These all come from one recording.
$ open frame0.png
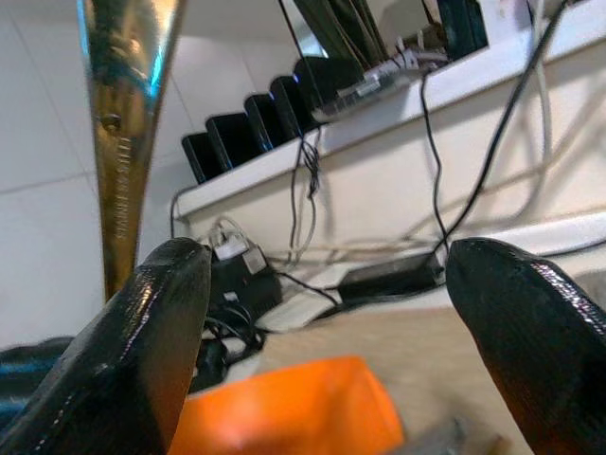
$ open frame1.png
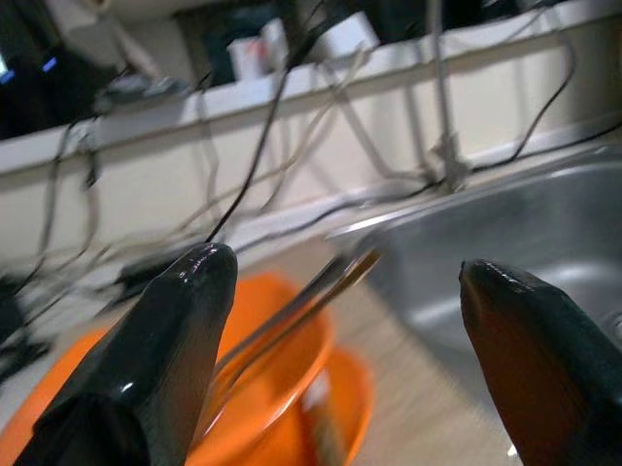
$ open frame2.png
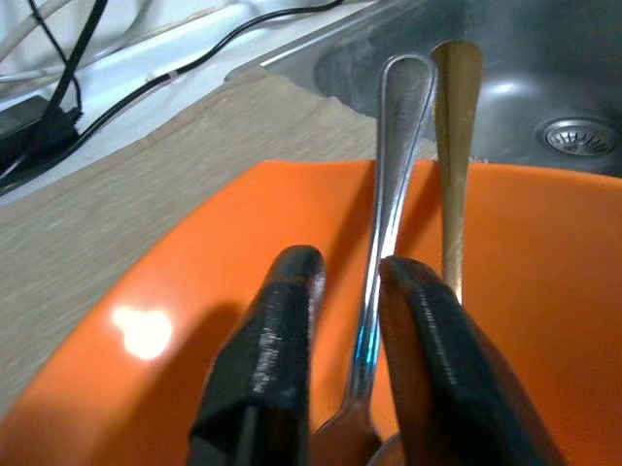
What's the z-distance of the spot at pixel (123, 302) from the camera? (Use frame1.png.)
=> roughly 506 mm
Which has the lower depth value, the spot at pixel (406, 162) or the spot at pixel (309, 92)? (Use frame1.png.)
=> the spot at pixel (309, 92)
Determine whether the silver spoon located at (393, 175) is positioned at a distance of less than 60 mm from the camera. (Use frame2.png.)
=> no
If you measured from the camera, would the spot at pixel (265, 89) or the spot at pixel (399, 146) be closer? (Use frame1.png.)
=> the spot at pixel (265, 89)
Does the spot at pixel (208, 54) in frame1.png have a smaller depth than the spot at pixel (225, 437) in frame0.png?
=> no
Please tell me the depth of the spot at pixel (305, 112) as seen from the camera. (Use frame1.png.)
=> roughly 605 mm
